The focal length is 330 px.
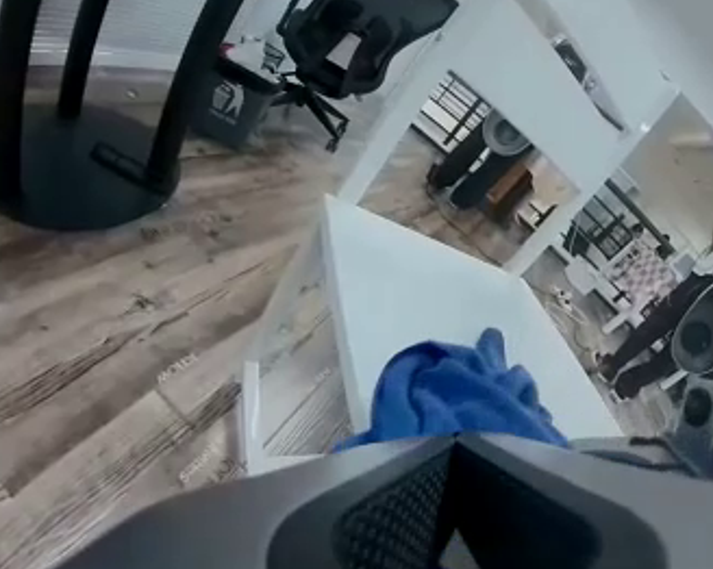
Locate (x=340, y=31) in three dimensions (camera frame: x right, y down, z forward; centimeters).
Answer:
(-12.1, -100.7, 115.1)

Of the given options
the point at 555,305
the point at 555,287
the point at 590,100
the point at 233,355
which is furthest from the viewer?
the point at 555,287

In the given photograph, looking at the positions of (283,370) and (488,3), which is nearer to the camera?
(488,3)

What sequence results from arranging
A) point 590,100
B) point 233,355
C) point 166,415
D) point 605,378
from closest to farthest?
1. point 590,100
2. point 166,415
3. point 233,355
4. point 605,378

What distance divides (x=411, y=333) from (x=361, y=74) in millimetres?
1422

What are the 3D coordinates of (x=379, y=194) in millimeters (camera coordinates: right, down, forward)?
(100, -440, 1583)

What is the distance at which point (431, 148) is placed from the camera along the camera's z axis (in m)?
3.022

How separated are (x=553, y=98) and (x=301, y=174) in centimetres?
111.6

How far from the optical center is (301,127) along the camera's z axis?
164.8 cm

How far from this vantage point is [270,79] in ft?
3.337

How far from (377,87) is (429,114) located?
2.108 m

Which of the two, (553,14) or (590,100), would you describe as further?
(590,100)

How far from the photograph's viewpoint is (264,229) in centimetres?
98.0

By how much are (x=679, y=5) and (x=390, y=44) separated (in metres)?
3.082

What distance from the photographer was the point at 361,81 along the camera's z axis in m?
1.352

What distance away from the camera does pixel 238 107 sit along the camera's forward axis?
1.059m

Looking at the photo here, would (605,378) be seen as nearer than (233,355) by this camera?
No

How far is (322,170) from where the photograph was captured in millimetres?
1439

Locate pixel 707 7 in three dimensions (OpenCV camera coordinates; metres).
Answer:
(2.965, -2.641, 1.284)

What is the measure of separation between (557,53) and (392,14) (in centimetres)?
113.2

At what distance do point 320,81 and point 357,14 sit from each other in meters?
0.327

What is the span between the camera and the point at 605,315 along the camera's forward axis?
2.435 m

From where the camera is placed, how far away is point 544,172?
6.229 feet
